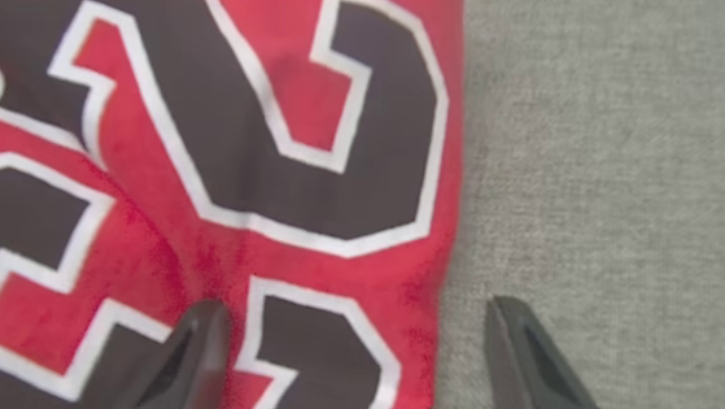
Question: Quick sanity check: point [611, 133] more than 9 cm out from the camera?
Answer: Yes.

Question: In this picture, how far from the camera is point [659, 300], in cm? Round it. Just the number.
Answer: 11

Question: Using depth, how far is point [487, 342] from point [659, 300], in cm? Round it. Just the number.
Answer: 3

Question: Along the viewing direction, how far away is point [487, 342], in cm? Round it. Just the number.
Answer: 10

Question: Compute the depth of point [547, 272] in camera coordinates. (Unit: cm) Round it. Just the number.
Answer: 11

Question: Distance of point [712, 157] from the lens, in cm? Round it. Just the number.
Answer: 12

Question: Quick one: depth of point [625, 313], in cm? Round it. Just the number.
Answer: 10

